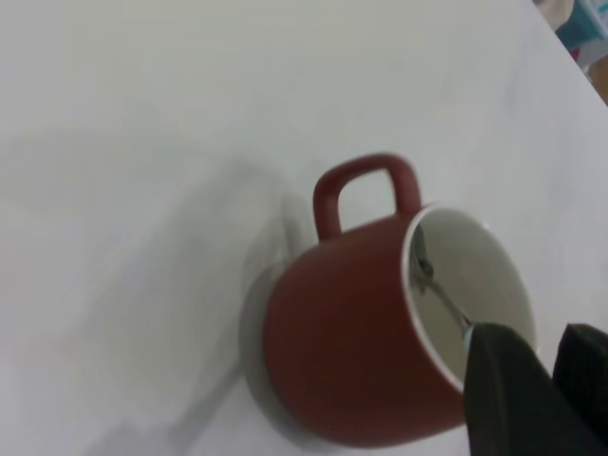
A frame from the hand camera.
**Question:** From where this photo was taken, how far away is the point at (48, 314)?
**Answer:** From the viewpoint of this photo, the point at (48, 314) is 215mm away.

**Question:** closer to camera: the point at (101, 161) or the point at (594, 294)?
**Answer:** In this photo, of the point at (101, 161) and the point at (594, 294), the one closer to the camera is the point at (101, 161).

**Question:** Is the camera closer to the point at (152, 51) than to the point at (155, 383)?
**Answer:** no

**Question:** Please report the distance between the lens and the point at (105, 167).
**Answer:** Looking through the camera, the point at (105, 167) is about 251mm away.

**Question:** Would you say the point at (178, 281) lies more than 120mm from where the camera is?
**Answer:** yes

